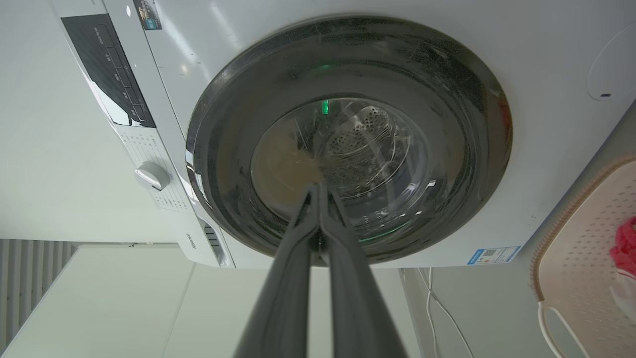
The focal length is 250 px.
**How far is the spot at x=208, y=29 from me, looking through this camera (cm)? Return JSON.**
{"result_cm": 29.4}

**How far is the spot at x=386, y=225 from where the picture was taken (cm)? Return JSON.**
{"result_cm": 51.3}

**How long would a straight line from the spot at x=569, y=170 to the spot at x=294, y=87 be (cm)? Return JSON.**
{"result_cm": 52.8}

